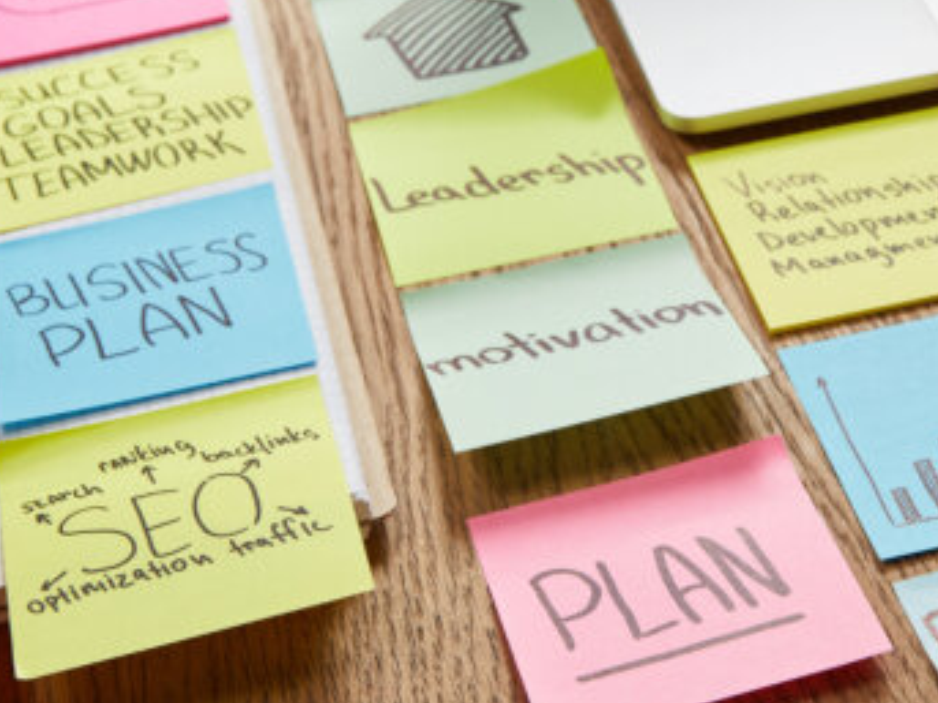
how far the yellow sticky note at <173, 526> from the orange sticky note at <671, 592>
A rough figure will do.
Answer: Straight line: 108 millimetres.
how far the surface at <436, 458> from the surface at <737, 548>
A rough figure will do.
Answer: Straight line: 72 millimetres.
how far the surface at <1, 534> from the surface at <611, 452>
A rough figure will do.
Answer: Straight line: 134 millimetres.
